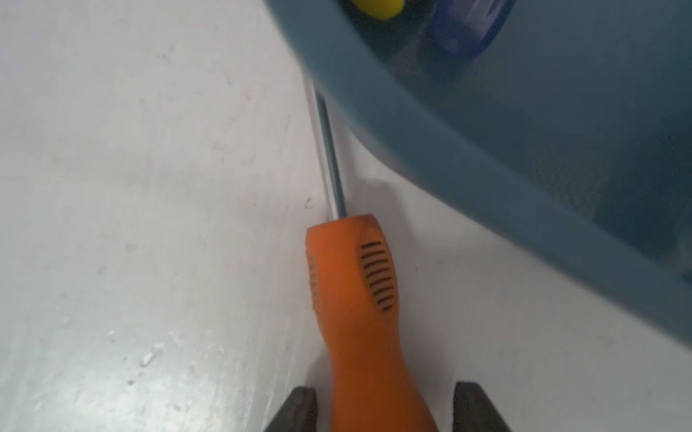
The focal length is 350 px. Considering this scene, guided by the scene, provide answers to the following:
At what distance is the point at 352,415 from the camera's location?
2.96 inches

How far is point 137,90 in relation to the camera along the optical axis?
9.6 centimetres

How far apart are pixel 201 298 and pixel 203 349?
0.013 metres

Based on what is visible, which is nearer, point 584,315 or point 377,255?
point 377,255

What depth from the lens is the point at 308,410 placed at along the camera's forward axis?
0.277ft

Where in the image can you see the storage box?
(486, 193)

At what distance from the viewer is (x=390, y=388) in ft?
0.252

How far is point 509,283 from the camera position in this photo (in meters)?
0.107

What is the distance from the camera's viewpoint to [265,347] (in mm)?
100

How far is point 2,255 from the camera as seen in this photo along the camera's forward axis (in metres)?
0.093

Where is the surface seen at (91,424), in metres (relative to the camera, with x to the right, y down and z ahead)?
(-0.067, 0.051, 0.096)

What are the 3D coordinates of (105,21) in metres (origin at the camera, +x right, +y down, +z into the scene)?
(-0.066, -0.050, 0.094)

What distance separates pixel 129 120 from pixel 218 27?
0.035 m

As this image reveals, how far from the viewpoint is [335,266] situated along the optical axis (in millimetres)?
82

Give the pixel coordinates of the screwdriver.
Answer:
[365, 332]

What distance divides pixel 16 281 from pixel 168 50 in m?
0.069

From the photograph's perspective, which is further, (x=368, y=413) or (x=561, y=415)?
(x=561, y=415)

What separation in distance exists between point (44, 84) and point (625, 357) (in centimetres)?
18.7
